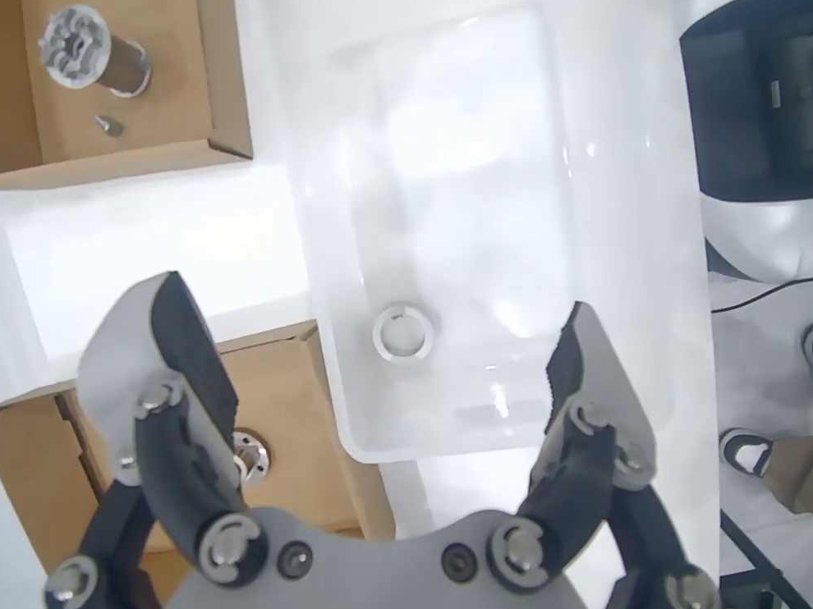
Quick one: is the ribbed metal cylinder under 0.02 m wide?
no

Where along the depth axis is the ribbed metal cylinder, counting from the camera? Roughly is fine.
From the lens, the ribbed metal cylinder is about 0.26 m away.

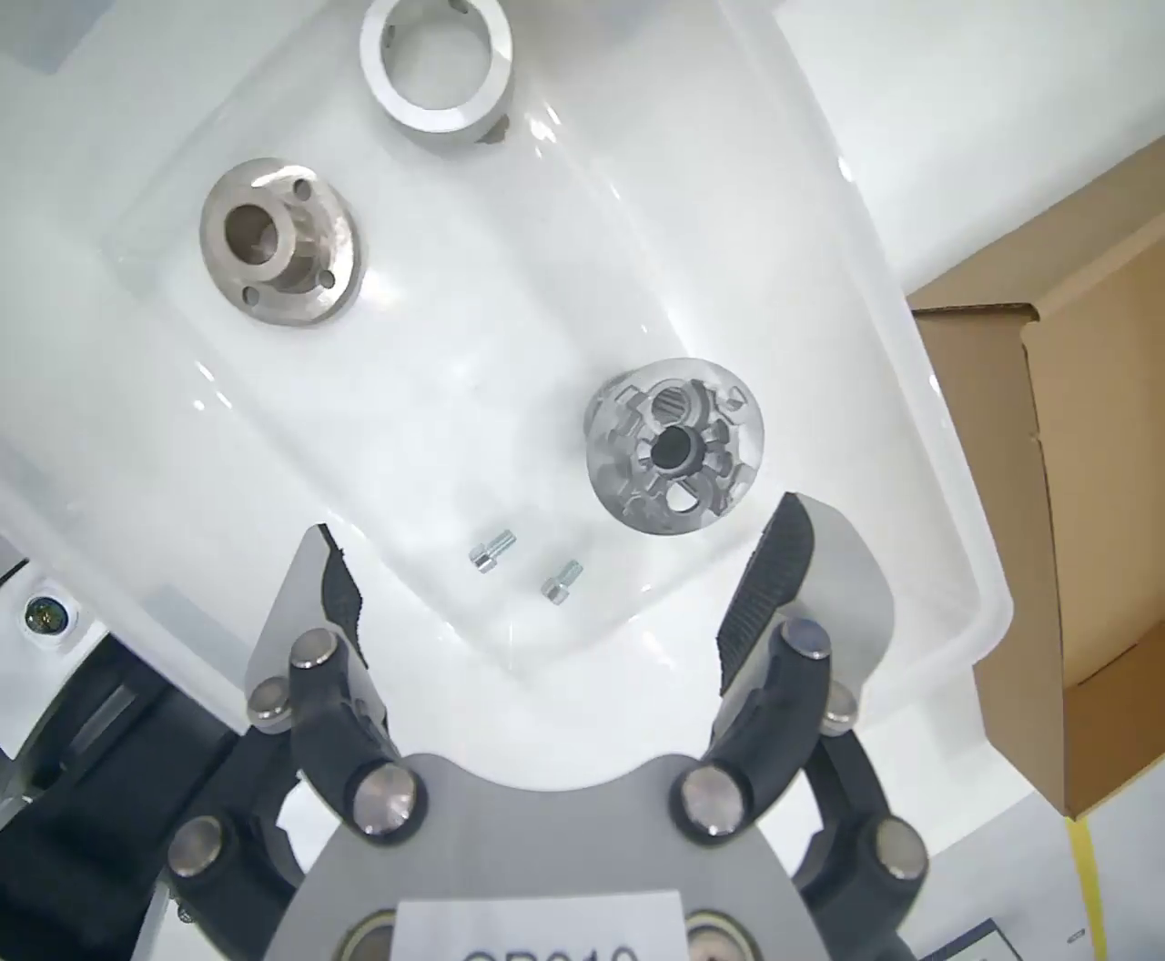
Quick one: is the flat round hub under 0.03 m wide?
no

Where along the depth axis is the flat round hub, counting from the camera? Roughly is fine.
From the lens, the flat round hub is about 0.16 m away.

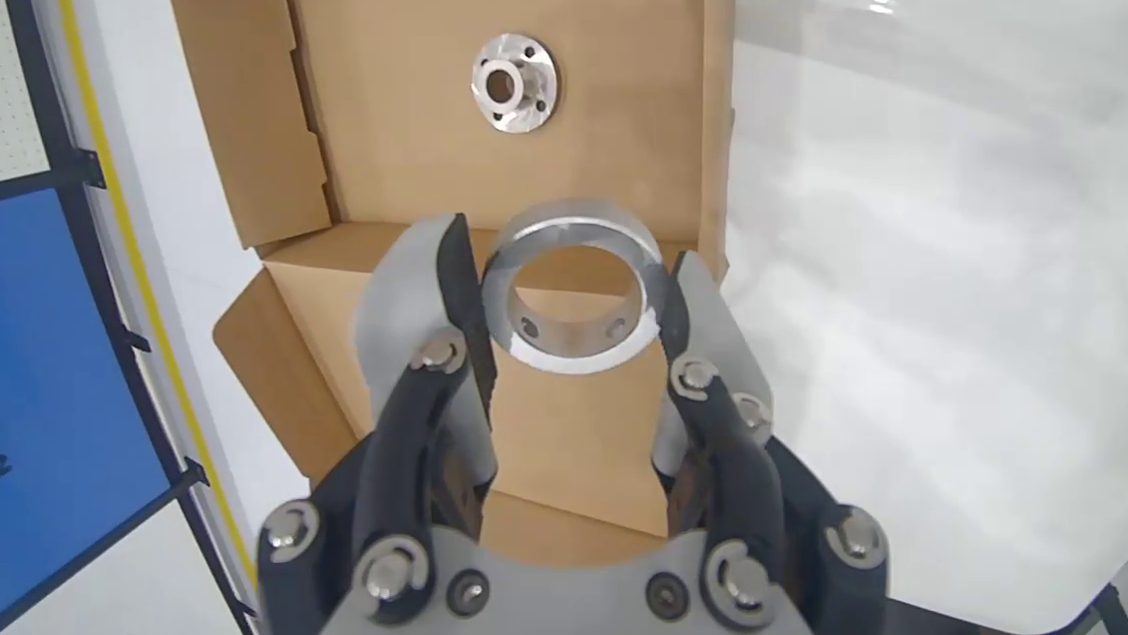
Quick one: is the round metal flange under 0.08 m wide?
yes

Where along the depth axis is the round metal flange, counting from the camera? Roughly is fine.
From the lens, the round metal flange is about 0.29 m away.

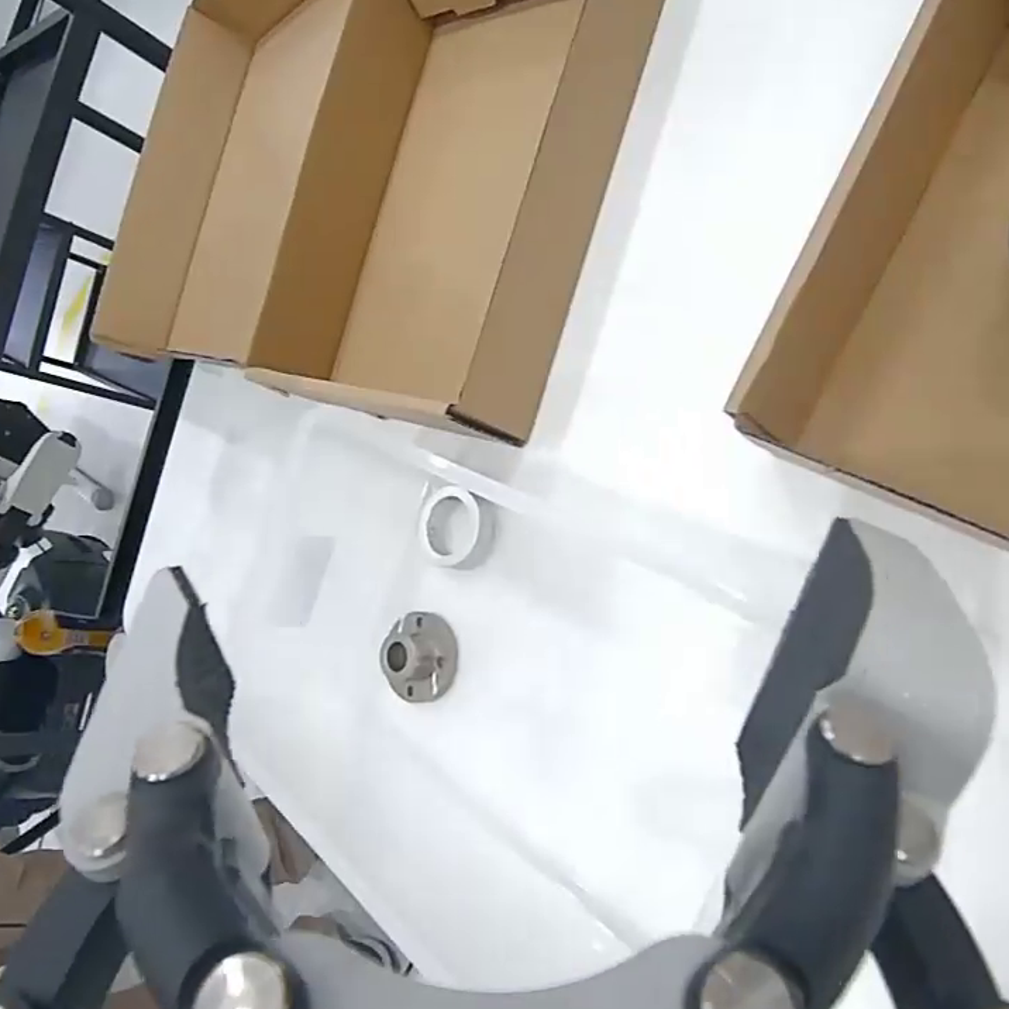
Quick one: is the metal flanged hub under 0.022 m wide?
no

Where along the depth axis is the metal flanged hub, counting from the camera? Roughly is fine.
From the lens, the metal flanged hub is about 0.40 m away.

